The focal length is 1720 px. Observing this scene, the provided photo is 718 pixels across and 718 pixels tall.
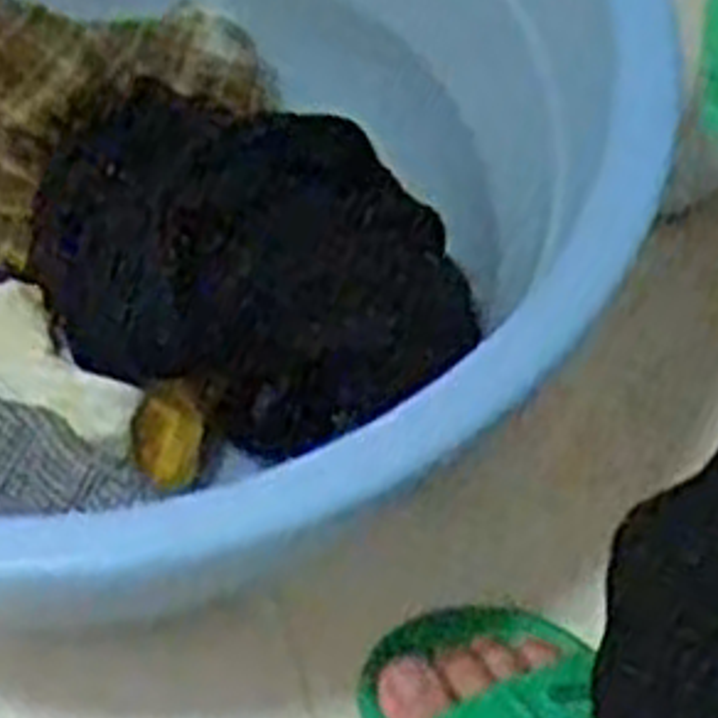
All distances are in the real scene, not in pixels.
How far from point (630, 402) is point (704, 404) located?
3.5 cm

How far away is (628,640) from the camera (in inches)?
25.75

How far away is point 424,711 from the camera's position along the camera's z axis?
72.4cm

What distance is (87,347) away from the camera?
0.767 m

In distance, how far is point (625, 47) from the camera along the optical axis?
0.711 m

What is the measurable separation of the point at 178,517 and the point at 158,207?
9.76 inches

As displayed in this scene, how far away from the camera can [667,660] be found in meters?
0.654

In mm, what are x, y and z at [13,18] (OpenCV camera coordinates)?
(-162, -159, 806)

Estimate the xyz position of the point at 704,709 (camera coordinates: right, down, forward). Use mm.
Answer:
(131, 133, 654)

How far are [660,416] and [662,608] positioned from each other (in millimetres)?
195

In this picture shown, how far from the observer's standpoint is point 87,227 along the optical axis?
0.792 m

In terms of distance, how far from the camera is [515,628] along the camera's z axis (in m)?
0.750

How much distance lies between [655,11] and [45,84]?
284 mm

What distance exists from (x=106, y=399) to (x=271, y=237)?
13.0 centimetres

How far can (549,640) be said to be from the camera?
746 millimetres

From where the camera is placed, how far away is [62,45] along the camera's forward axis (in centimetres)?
81.1

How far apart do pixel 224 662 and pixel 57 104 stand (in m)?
0.271

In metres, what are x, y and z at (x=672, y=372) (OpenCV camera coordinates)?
(0.150, 0.007, 0.837)
